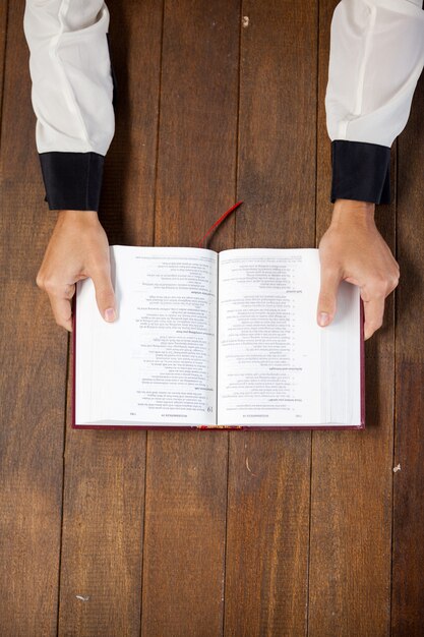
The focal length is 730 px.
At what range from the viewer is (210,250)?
106cm

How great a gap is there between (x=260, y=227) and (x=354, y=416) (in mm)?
318

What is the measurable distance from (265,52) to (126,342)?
512mm

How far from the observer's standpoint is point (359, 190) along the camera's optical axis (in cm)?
104

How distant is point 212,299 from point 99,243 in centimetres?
18

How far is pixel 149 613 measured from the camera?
1074 millimetres

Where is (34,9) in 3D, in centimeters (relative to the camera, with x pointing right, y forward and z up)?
(-26, 105, 45)

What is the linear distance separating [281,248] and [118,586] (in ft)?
1.82

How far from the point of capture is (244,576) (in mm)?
1078

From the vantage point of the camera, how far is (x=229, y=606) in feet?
3.53

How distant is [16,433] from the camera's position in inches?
43.1

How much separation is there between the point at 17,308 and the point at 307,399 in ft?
1.50

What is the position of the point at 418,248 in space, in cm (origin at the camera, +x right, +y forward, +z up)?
(32, 112, 11)

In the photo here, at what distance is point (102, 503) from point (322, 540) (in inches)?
13.1

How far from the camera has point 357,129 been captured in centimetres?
102

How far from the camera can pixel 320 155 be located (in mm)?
1131

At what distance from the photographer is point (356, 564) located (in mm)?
1082

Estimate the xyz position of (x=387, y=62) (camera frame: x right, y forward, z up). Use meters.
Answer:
(0.25, 1.02, 0.36)
